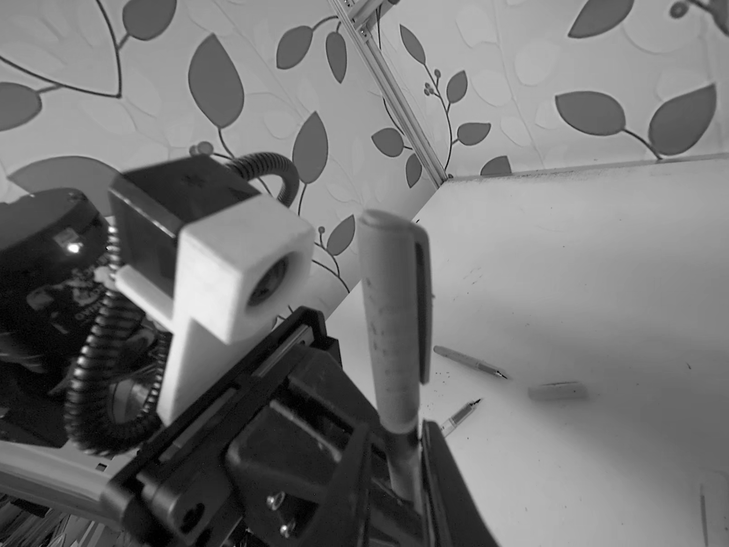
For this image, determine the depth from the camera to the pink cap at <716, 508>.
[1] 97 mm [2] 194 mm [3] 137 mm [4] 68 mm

[2]

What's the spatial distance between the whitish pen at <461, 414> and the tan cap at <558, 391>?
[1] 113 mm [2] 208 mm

[1]

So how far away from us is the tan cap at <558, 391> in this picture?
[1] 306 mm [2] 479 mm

[1]

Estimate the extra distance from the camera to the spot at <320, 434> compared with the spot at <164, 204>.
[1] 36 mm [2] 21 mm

[1]

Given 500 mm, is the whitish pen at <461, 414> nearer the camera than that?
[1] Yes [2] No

[1]

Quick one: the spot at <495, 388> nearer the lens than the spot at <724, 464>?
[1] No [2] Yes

[1]

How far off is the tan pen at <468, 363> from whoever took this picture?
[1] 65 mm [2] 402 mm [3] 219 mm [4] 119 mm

[2]

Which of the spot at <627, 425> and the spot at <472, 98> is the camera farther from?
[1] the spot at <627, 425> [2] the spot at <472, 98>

[2]

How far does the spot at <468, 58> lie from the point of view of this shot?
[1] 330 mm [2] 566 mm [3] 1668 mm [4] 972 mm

[2]

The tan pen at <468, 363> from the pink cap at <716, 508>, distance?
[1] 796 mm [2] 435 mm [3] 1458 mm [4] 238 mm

[4]

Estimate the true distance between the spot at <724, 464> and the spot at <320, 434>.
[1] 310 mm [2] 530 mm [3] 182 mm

[1]

